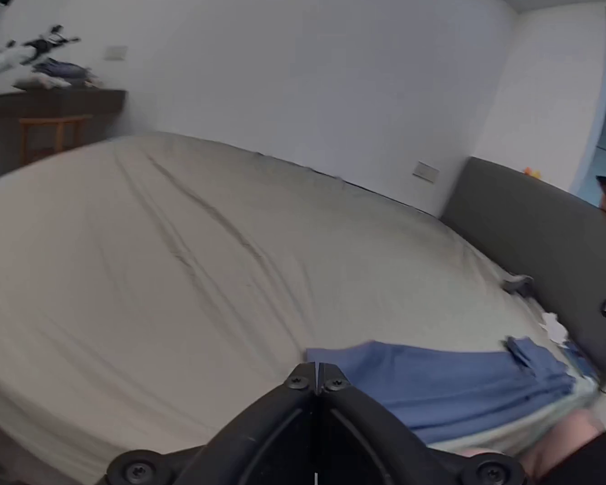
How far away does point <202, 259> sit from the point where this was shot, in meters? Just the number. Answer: 0.440
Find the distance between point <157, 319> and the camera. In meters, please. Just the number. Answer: 0.293
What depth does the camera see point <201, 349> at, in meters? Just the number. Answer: 0.279
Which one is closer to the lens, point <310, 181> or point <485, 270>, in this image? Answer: point <485, 270>
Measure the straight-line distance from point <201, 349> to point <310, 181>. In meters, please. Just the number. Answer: 1.075
